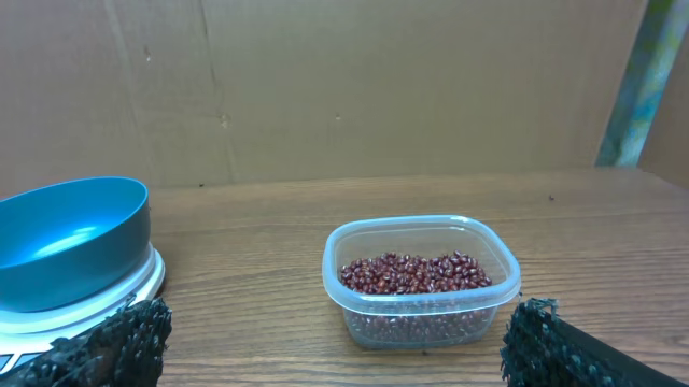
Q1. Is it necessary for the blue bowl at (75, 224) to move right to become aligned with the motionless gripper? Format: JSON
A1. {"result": true}

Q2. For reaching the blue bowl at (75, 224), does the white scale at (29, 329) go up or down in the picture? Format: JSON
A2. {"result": "up"}

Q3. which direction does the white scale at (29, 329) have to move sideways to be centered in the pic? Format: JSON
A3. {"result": "right"}

